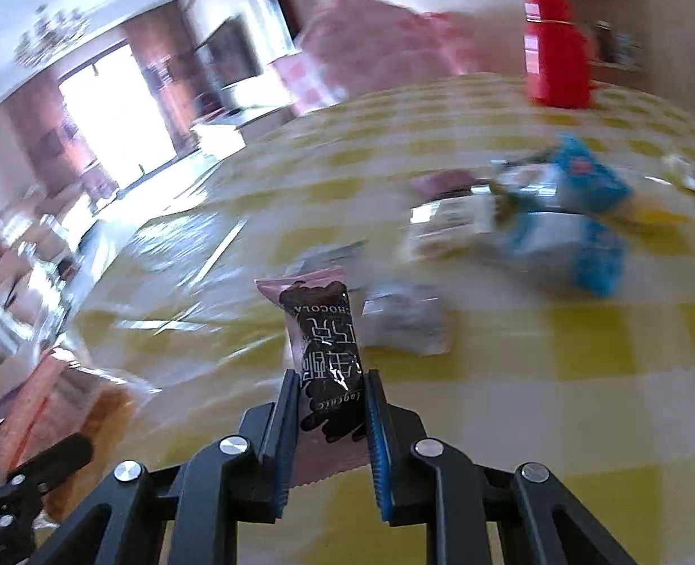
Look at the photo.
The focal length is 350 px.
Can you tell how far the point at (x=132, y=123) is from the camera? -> About 378.6 centimeters
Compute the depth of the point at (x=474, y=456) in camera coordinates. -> About 14.4 centimeters
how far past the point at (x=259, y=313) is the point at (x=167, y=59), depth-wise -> About 333.3 centimeters
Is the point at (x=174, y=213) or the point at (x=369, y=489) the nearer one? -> The point at (x=369, y=489)
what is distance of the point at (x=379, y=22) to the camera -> About 101.4 centimeters
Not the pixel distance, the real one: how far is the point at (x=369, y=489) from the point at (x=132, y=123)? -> About 524.6 centimeters
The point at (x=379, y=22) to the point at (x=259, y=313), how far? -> About 125.1 centimeters
